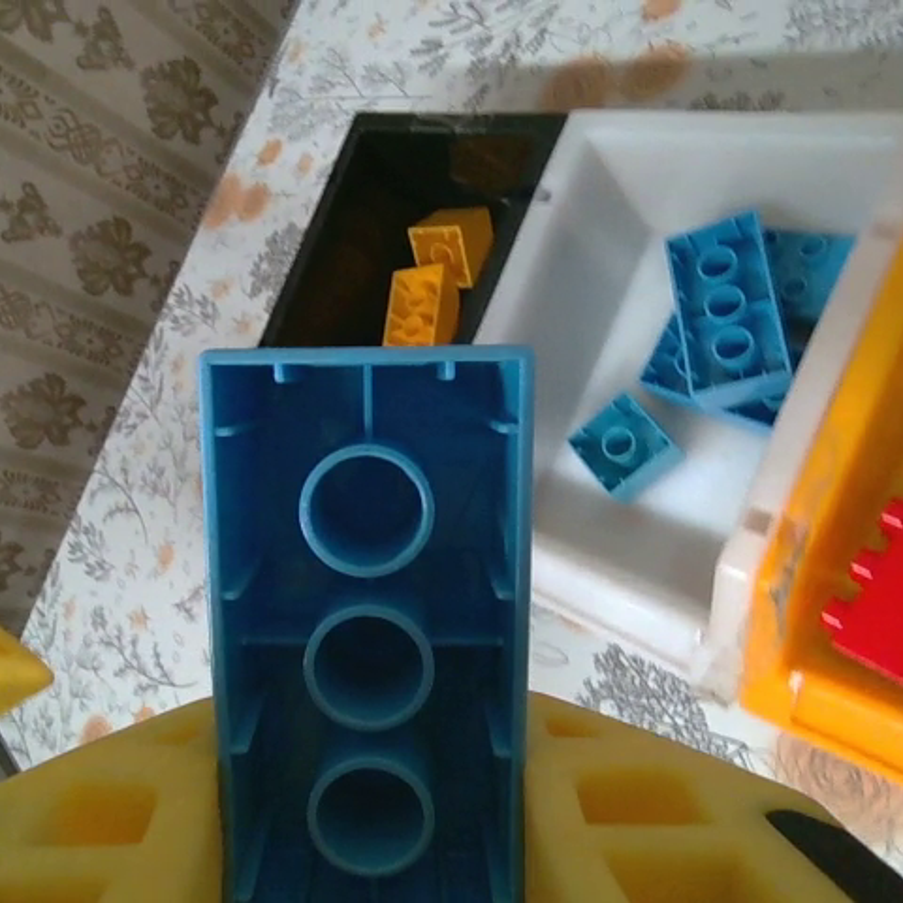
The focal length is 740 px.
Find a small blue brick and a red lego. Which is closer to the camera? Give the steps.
Small blue brick: pixel (623, 446), depth ≈ 29.3 cm
Red lego: pixel (900, 621), depth ≈ 19.0 cm
Depths: 19.0 < 29.3
Closer to the camera: red lego
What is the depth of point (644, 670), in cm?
28.9
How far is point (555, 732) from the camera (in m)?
0.079
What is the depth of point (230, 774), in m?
0.077
